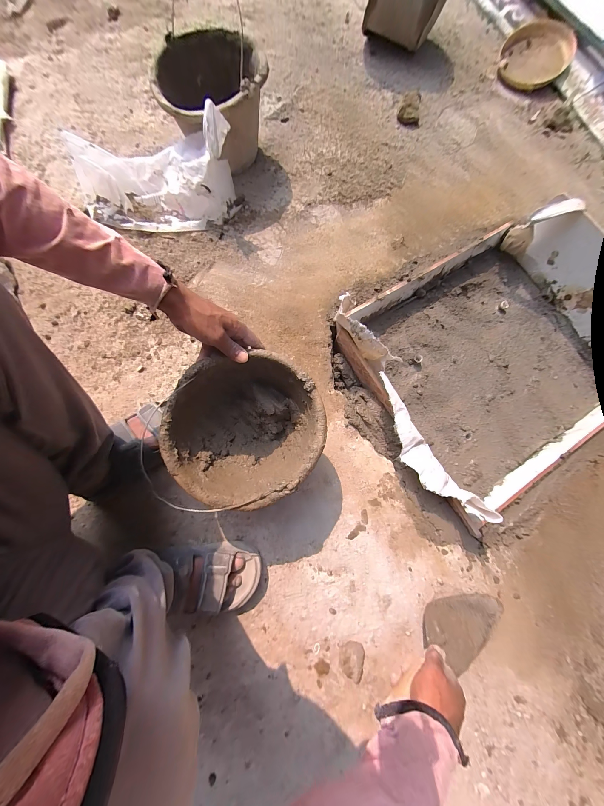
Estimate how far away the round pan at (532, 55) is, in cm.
71.1
